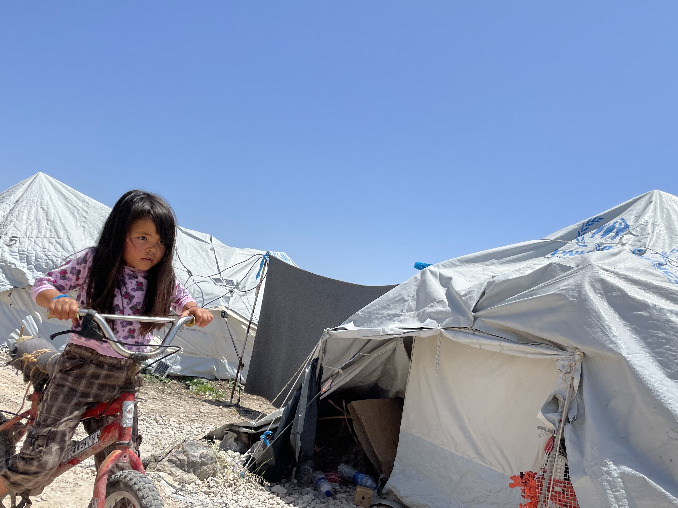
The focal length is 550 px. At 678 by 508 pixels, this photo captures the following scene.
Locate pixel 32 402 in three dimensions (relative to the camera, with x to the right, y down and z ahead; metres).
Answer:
(-1.38, 0.67, 2.47)

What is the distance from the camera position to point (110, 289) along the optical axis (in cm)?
221

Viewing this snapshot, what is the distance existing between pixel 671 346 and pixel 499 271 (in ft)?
5.63

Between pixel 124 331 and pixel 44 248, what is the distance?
8370mm

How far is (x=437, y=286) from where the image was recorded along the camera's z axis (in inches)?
192

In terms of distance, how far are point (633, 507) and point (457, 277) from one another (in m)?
2.30

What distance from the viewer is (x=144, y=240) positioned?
7.25ft

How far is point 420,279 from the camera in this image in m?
5.13

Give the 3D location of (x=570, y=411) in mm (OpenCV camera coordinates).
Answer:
(1409, 959, 3353)

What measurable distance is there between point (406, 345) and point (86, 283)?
413 centimetres

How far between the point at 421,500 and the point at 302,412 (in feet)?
4.17

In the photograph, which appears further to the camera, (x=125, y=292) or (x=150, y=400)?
(x=150, y=400)

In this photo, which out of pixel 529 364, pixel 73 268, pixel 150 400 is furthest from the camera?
pixel 150 400

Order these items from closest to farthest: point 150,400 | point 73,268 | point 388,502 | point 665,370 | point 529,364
1. point 73,268
2. point 665,370
3. point 529,364
4. point 388,502
5. point 150,400

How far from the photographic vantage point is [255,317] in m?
10.3

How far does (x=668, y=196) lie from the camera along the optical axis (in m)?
4.78

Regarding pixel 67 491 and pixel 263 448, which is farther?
pixel 263 448

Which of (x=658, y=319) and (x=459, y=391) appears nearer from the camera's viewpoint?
(x=658, y=319)

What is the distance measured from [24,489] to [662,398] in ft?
10.4

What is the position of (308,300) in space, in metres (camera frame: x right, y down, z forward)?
(-0.46, 0.71, 8.35)

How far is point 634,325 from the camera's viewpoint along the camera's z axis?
3395mm

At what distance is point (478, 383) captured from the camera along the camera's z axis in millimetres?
4261

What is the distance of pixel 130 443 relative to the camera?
209 cm
